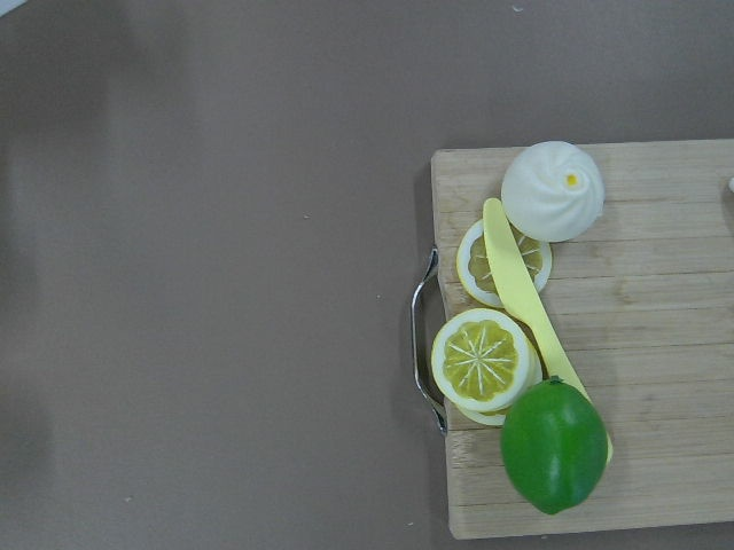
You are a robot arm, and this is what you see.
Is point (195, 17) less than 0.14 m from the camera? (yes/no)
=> no
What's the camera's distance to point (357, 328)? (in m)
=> 0.338 m
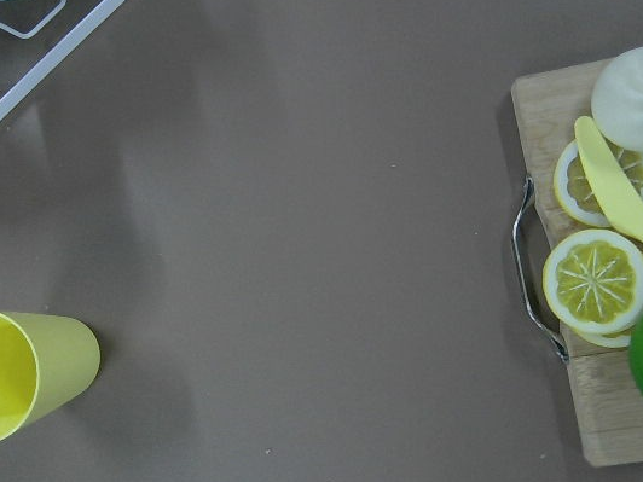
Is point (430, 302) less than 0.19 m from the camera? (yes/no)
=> no
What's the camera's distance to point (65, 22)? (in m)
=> 0.417 m
